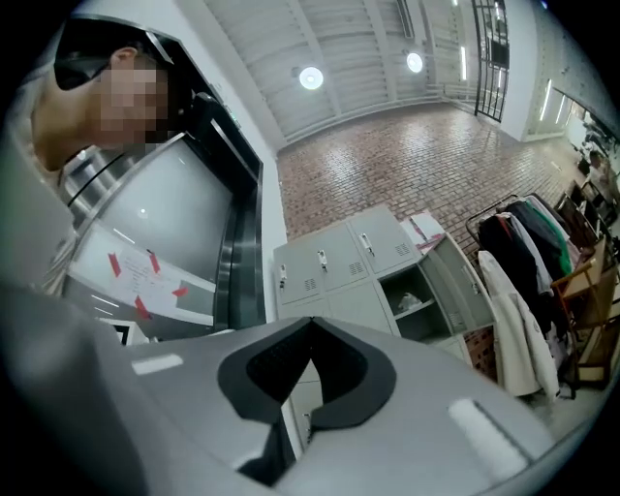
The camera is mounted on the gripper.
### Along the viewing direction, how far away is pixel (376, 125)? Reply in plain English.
I'd say 2.38 m.

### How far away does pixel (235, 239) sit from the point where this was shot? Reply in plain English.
About 1.02 m.

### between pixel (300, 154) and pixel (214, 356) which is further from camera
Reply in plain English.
Pixel (300, 154) is farther.

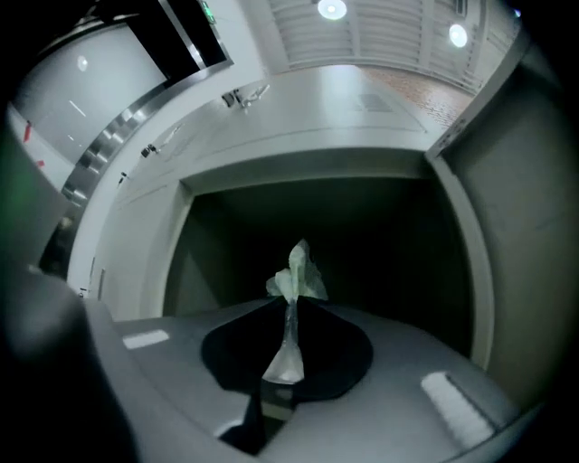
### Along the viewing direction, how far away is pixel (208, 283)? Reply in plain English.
I'd say 0.17 m.

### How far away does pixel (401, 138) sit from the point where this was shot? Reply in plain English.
About 0.07 m.

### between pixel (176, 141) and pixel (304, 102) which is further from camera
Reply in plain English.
Pixel (176, 141) is farther.

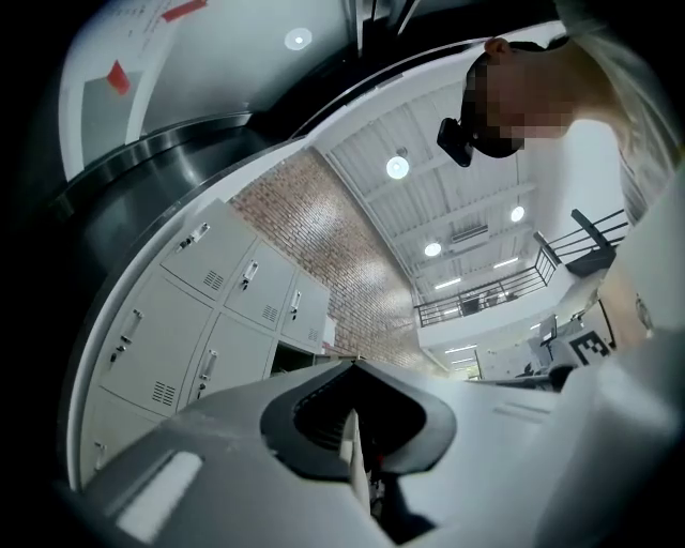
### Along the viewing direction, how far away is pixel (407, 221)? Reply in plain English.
I'd say 4.42 m.

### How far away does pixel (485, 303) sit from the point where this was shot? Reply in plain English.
About 3.84 m.

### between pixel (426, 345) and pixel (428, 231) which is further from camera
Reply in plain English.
Pixel (428, 231) is farther.

